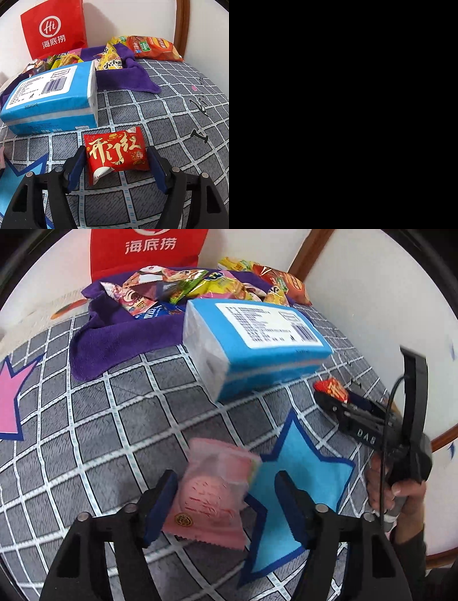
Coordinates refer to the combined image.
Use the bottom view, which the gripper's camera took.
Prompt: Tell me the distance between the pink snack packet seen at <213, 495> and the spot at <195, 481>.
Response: 1.4 cm

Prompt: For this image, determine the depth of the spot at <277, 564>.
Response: 10.4 cm

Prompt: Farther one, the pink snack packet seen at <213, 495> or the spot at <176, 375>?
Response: the spot at <176, 375>

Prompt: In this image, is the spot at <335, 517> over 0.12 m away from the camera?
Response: no

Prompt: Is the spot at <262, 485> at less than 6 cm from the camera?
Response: no

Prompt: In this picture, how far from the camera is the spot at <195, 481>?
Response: 10.5 cm

